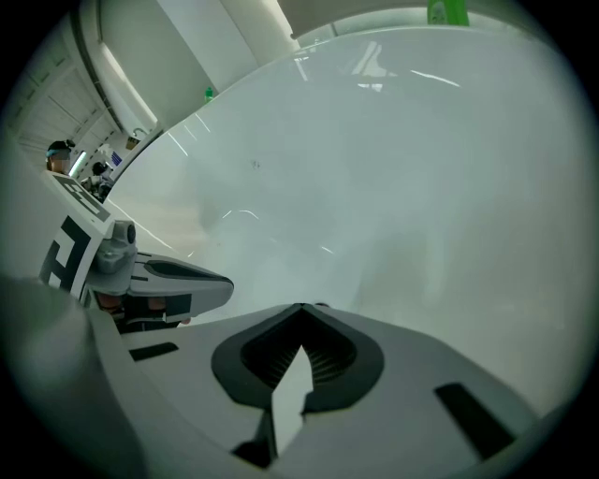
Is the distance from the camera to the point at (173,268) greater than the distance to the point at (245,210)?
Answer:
nope
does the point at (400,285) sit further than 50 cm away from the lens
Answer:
nope
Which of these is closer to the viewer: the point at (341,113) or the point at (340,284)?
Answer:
the point at (341,113)
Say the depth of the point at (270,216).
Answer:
roughly 44.8 cm
